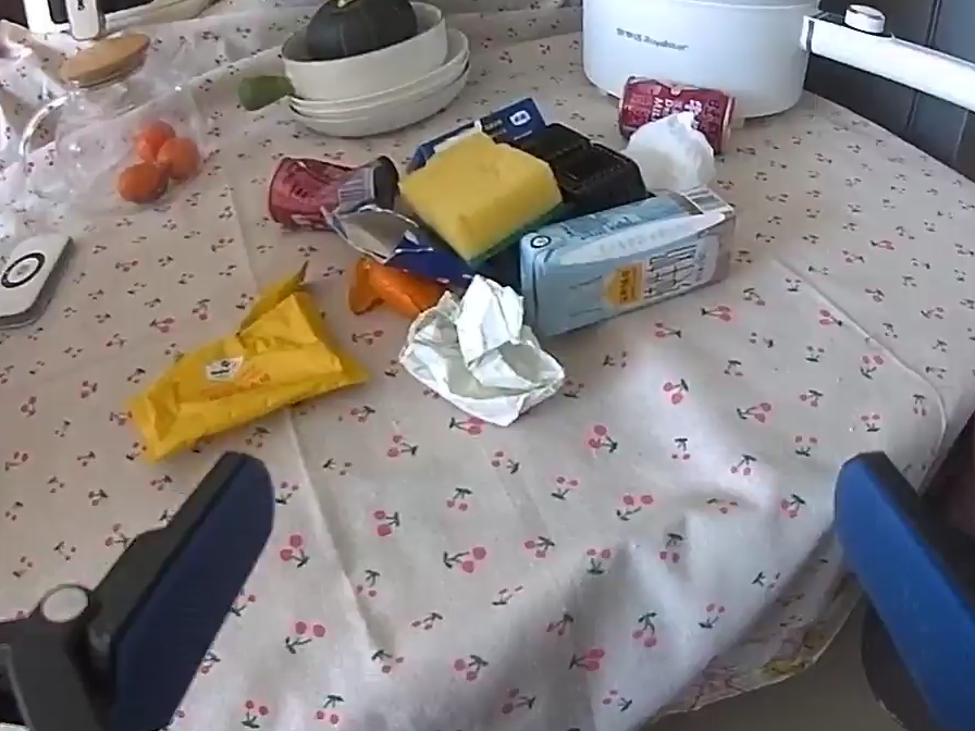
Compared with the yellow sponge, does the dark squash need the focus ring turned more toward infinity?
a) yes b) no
a
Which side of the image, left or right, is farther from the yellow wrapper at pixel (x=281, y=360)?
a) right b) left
a
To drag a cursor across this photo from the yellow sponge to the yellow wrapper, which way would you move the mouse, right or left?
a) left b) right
a
